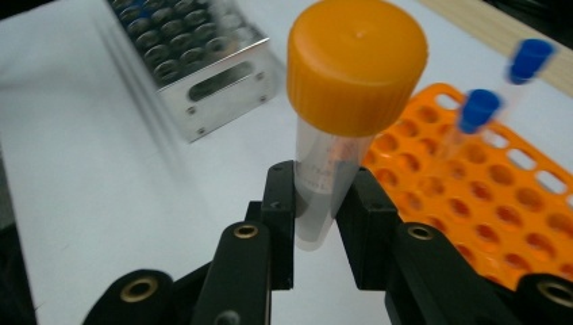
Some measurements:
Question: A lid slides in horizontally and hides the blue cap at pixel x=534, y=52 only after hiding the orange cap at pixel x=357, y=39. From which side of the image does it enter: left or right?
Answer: left

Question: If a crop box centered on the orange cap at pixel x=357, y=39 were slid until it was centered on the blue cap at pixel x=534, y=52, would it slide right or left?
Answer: right

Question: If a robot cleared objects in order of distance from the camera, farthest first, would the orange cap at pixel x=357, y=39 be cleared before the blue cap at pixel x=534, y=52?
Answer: no

